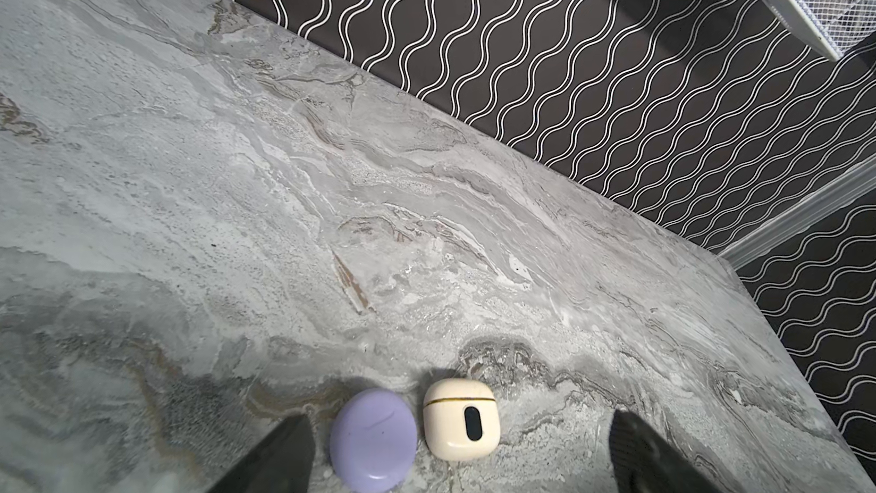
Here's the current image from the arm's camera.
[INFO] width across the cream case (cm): 5.1
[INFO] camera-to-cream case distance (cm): 23.0
